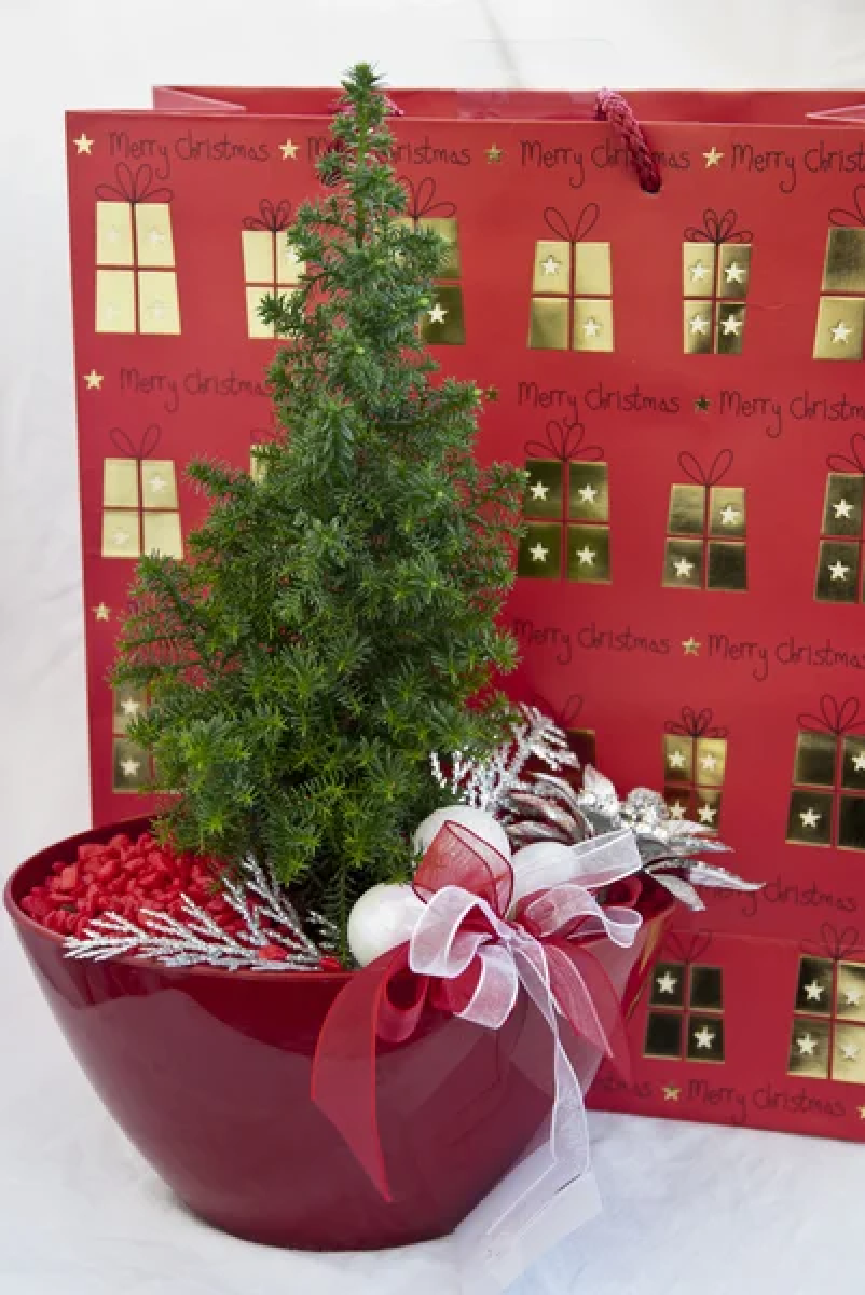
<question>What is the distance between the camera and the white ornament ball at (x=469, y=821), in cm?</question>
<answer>That's 98.8 centimeters.</answer>
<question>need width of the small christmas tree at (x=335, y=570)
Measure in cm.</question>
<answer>That'd be about 14.0 centimeters.</answer>
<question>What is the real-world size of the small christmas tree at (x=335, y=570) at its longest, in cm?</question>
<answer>I'd put the small christmas tree at (x=335, y=570) at 31.7 centimeters.</answer>
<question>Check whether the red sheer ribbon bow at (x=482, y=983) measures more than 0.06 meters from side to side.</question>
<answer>yep</answer>
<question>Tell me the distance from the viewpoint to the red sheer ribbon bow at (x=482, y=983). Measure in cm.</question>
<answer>Maybe 94.0 centimeters.</answer>
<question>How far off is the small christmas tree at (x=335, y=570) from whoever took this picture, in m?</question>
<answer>0.984 meters from the camera.</answer>
